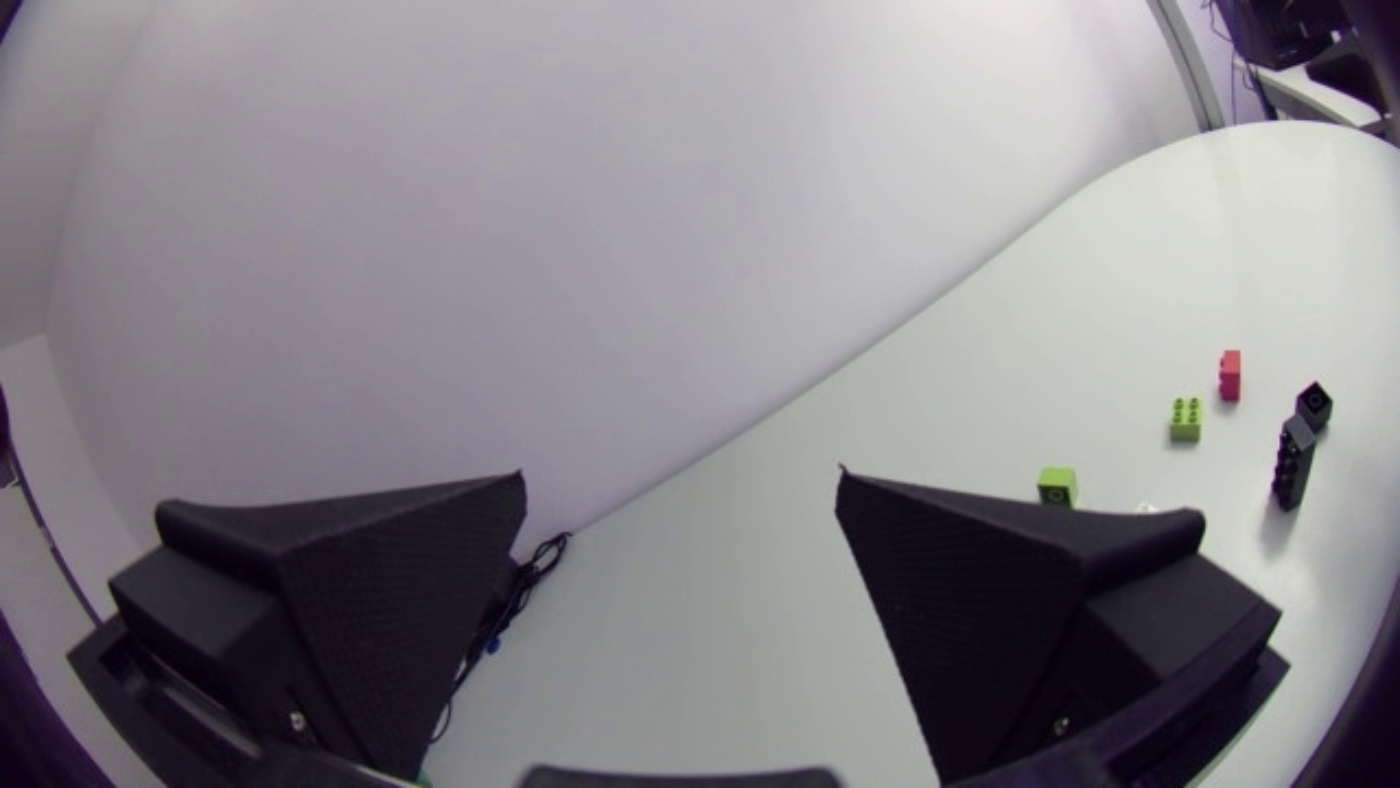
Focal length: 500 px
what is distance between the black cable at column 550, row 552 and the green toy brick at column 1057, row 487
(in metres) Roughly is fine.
Around 0.81 m, point to point.
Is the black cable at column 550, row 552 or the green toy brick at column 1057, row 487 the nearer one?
The green toy brick is in front.
